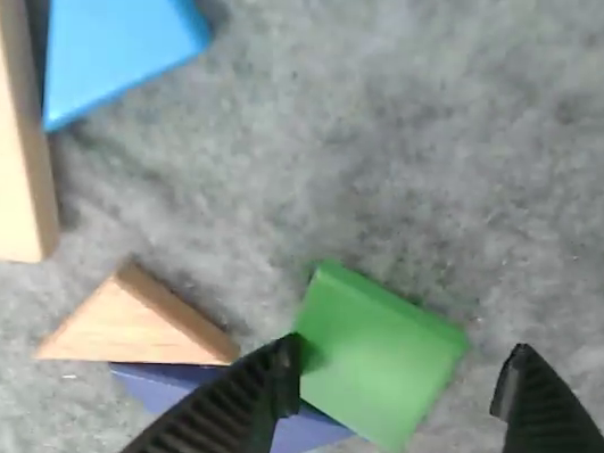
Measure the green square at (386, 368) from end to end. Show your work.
True span ~ 3.4 cm
Edge pixels: (297, 319), (437, 397)
Span in pixels = sqrt((437 - 297)**2 + (397 - 319)**2) = 160 px
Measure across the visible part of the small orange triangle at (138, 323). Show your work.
True span ~ 2.1 cm
Edge pixels: (137, 361), (140, 270)
Span in pixels = sqrt((140 - 137)**2 + (361 - 270)**2) = 91 px
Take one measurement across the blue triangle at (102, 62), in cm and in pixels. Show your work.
True span ~ 2.3 cm
Edge pixels: (47, 62), (184, 62)
Span in pixels = 184 - 47 = 137 px
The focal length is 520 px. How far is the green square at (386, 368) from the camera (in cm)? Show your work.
Distance from the camera = focal length * true span / span in pixels = 520 * 3.4 / 160 = 11.1 cm
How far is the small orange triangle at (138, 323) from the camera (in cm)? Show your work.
Distance from the camera = focal length * true span / span in pixels = 520 * 2.1 / 91 = 12.0 cm
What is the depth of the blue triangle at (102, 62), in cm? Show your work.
Distance from the camera = focal length * true span / span in pixels = 520 * 2.3 / 137 = 8.7 cm
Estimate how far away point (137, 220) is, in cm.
10.8
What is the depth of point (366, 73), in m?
0.091
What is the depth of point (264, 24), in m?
0.087
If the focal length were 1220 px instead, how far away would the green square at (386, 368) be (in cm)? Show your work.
Distance from the camera = focal length * true span / span in pixels = 1220 * 3.4 / 160 = 25.9 cm
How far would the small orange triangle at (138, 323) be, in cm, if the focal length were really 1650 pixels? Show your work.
Distance from the camera = focal length * true span / span in pixels = 1650 * 2.1 / 91 = 38.1 cm
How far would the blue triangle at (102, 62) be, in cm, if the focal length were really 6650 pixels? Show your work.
Distance from the camera = focal length * true span / span in pixels = 6650 * 2.3 / 137 = 111.6 cm
